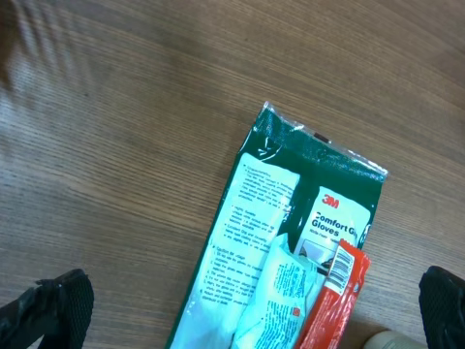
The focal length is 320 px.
Query: aim check on the packet at pixel (301, 192), tolerance 2 in
Result: No.
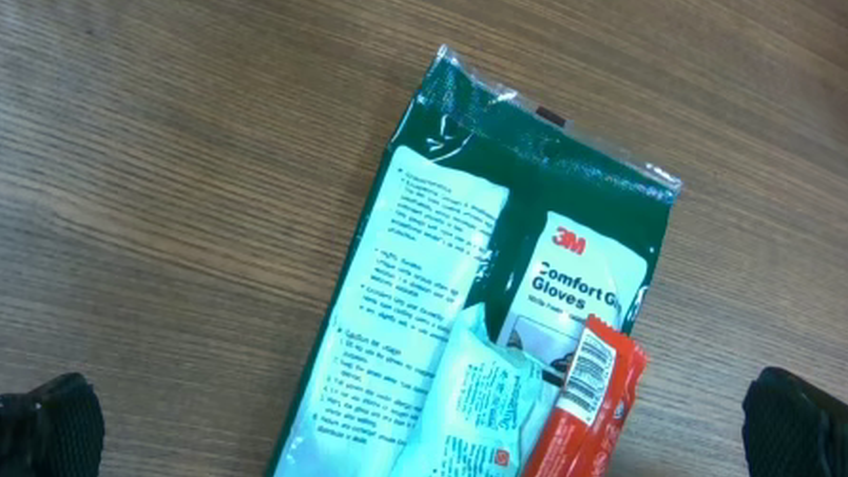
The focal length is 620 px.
Query: aim check on the packet at pixel (512, 223), tolerance 1.2 in
Result: No.
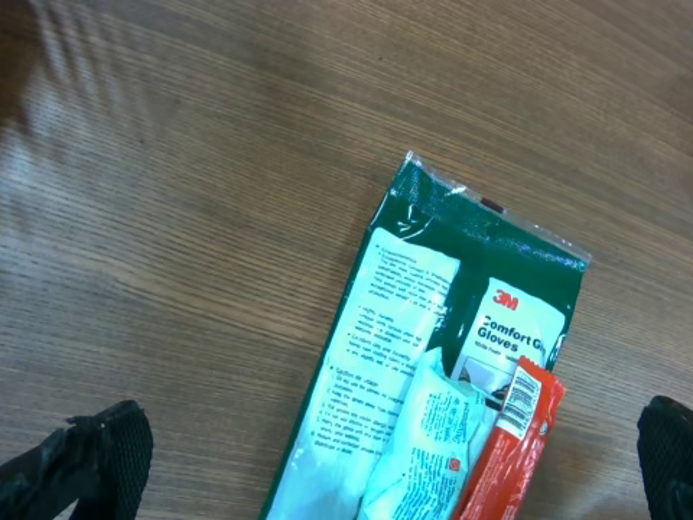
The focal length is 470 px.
Query: aim check on the packet at pixel (462, 275), tolerance 2 in
Result: No.
